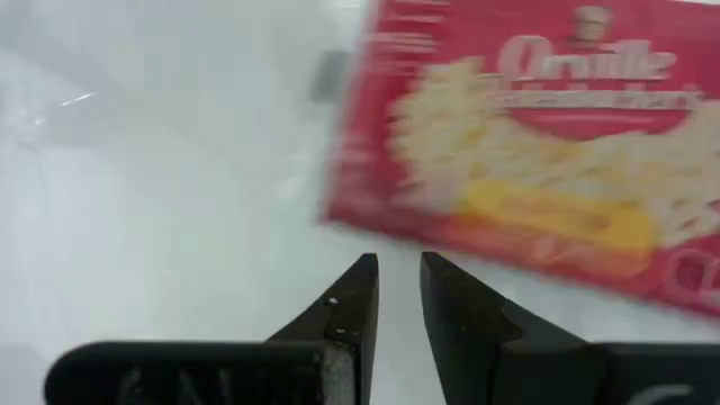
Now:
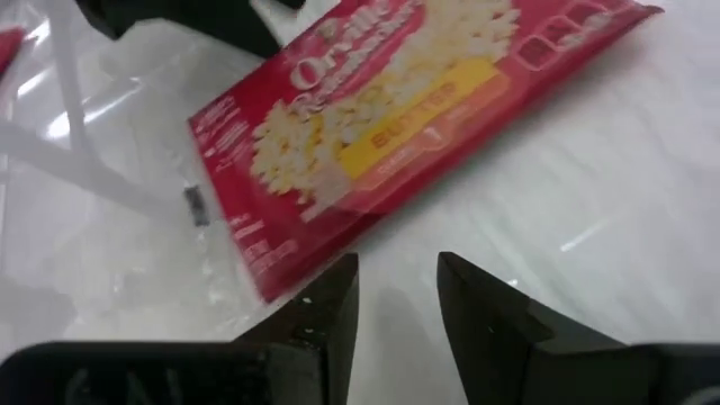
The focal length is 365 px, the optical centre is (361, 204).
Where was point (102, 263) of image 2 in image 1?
hidden
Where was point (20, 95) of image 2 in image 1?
out of view
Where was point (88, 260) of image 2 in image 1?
hidden
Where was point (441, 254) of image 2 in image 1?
on the gripper
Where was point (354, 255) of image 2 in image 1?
on the gripper
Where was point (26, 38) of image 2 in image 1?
out of view
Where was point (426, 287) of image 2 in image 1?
out of view
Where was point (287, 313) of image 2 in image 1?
on the gripper
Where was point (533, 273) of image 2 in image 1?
out of view
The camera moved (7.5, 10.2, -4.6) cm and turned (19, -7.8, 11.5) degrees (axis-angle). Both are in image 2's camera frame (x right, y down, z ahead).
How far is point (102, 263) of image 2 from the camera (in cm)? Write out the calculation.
Match in image 1: hidden, so can't triangulate
Estimated depth ≈ 16.9 cm
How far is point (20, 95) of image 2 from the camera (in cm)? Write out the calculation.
Match in image 1: out of view, so can't triangulate
Estimated depth ≈ 27.1 cm
